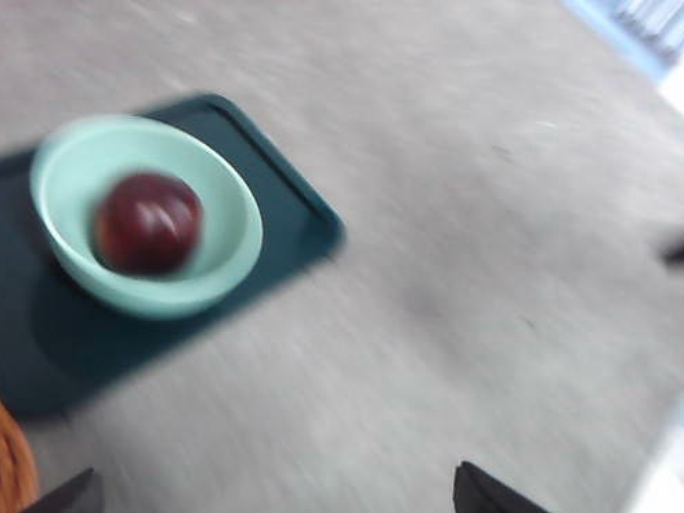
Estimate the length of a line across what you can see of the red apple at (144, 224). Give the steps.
True size ≈ 5.9 cm
Edges: (94, 224), (201, 224)
Size in the image = 201 - 94 = 107 px
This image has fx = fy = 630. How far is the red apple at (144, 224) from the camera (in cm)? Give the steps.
Distance = focal length * true size / size in the image = 630 * 5.9 / 107 = 34.7 cm
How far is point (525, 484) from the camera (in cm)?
40.9
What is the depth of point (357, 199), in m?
0.494
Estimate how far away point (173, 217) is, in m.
0.348
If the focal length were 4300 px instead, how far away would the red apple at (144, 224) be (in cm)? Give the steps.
Distance = focal length * true size / size in the image = 4300 * 5.9 / 107 = 237.1 cm
